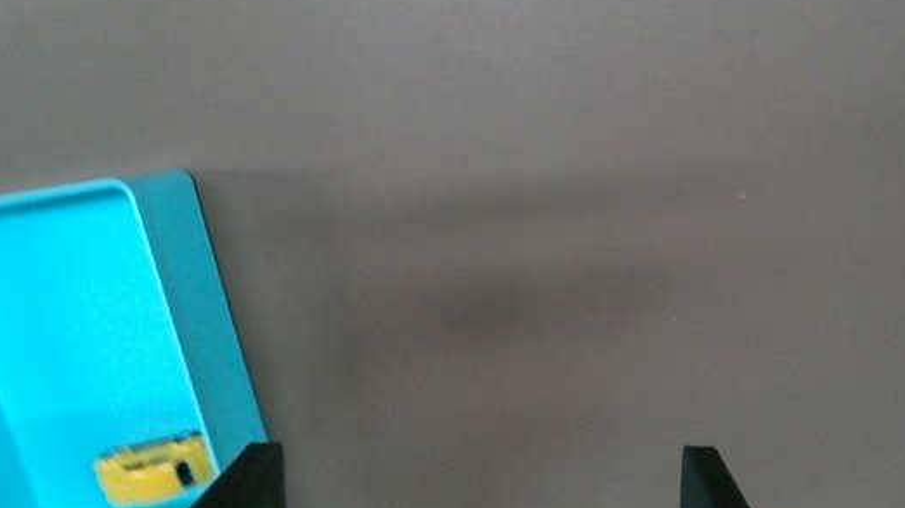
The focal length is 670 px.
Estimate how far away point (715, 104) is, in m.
0.546
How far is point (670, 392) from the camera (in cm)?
60.6
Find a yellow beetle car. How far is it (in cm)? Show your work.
Location: (149, 472)
Opposite edges: (149, 444), (161, 502)
Apparent span = sqrt((161 - 149)^2 + (502 - 444)^2) = 59 px
Actual span ≈ 5.0 cm
Distance from the camera = focal length * actual span / apparent span = 670 * 5.0 / 59 = 56.8 cm
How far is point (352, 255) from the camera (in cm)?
56.9
